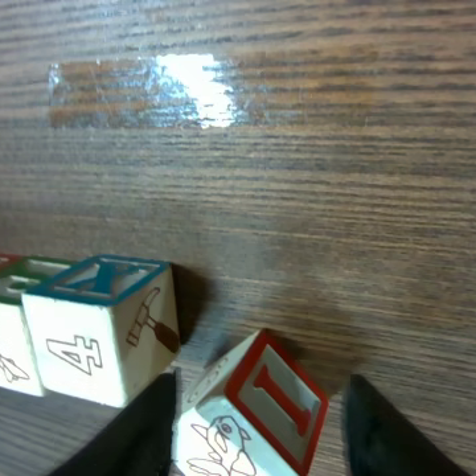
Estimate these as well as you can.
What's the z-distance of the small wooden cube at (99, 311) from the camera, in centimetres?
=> 10.3 centimetres
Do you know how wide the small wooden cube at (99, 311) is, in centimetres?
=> 3.8 centimetres
